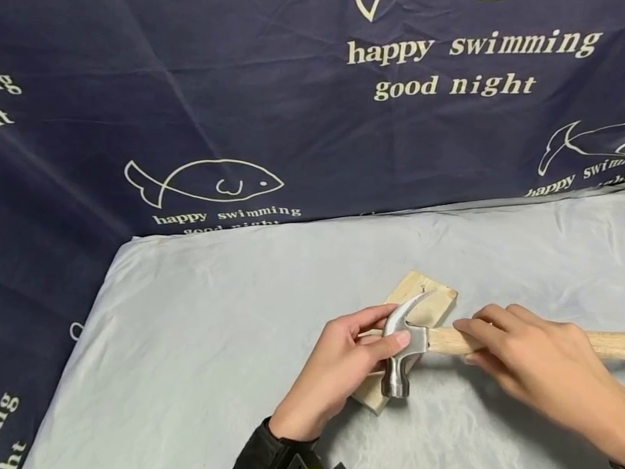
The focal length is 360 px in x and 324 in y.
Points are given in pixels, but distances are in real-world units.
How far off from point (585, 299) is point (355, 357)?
381 mm

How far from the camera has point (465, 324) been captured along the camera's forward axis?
0.356 metres

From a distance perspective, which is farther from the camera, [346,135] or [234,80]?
[346,135]

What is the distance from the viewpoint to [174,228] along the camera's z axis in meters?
0.699

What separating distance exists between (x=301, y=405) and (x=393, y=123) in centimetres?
36.7

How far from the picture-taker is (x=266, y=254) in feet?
2.115

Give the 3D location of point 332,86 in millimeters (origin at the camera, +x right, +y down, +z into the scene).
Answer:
(24, -189, 413)

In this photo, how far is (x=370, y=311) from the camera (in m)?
0.391

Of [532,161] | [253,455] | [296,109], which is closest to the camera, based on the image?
[253,455]

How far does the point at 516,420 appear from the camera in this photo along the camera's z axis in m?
0.395

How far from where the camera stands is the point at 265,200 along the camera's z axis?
61.2 cm

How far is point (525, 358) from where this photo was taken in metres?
0.284

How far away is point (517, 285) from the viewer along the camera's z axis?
0.508 m

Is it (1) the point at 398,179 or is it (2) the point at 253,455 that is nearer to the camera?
(2) the point at 253,455

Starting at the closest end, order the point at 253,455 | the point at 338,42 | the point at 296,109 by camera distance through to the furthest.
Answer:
the point at 253,455
the point at 338,42
the point at 296,109

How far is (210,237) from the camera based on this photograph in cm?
69.8

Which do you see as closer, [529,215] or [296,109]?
[296,109]

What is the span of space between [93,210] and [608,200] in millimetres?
878

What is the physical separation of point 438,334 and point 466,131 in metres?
0.280

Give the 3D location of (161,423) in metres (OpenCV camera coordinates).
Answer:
(-0.188, 0.266, 0.493)

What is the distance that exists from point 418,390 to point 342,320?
0.170m

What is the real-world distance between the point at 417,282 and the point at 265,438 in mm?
295

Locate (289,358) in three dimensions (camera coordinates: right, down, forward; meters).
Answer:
(-0.029, 0.191, 0.510)
